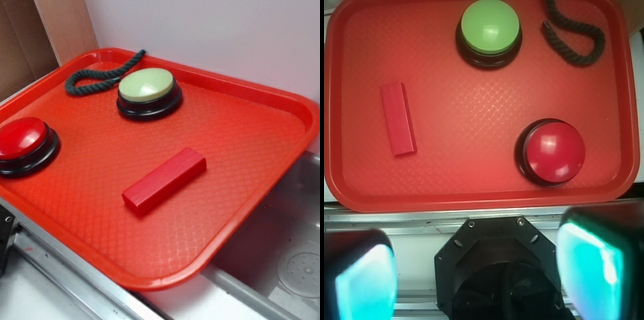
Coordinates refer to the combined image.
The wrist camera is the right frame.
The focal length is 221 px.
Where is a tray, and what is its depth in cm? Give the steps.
Location: (476, 197)
Edge pixels: (324, 106), (635, 106)
Span in the image = 635 - 324 = 311 px
Actual span ~ 41.0 cm
Distance = focal length * actual span / span in the image = 221 * 41.0 / 311 = 29.1 cm
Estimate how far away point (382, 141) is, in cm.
28.6
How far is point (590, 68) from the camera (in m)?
0.293
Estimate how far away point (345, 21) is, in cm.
28.6
